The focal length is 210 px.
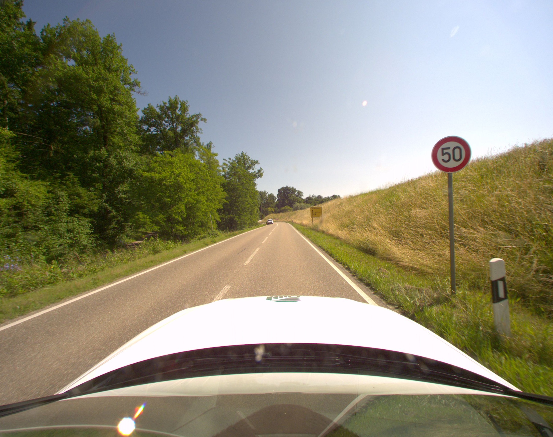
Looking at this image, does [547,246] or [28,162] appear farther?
[28,162]

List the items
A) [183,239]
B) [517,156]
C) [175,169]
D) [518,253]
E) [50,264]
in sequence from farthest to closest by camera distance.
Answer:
[183,239] → [175,169] → [517,156] → [50,264] → [518,253]

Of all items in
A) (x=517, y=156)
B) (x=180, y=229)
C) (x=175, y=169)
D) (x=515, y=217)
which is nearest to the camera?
(x=515, y=217)

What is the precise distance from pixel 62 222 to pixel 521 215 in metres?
26.9

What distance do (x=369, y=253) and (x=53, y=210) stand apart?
2355 cm

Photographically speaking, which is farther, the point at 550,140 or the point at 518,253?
the point at 550,140

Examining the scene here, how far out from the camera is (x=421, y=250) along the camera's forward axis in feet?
21.5

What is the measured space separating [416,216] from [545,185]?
3874 mm

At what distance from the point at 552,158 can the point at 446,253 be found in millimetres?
4524

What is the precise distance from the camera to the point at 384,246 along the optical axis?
8.00 metres

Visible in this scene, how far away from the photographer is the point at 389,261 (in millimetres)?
7274

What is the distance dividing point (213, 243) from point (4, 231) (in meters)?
12.5

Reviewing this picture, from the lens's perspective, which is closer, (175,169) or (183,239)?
(175,169)

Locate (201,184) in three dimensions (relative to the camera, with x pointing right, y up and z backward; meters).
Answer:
(-7.56, 3.14, -19.74)

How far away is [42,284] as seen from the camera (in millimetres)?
6082

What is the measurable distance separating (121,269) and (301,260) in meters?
5.43

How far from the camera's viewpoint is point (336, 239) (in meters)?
12.8

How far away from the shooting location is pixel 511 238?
16.5 ft

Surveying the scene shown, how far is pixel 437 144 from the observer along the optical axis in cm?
342

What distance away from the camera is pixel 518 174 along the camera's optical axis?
20.5 feet

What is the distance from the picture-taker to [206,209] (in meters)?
19.6

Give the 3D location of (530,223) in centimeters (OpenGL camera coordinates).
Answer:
(565, -15, -468)

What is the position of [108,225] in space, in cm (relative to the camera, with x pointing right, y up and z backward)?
(-1861, -85, -2240)
